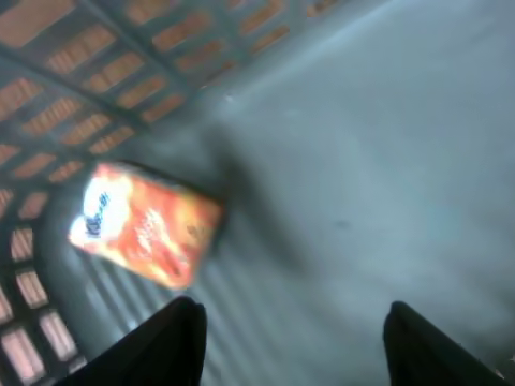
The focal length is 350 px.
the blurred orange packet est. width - 3.0 inches
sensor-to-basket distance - 8.5 inches
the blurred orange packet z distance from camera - 7.6 inches
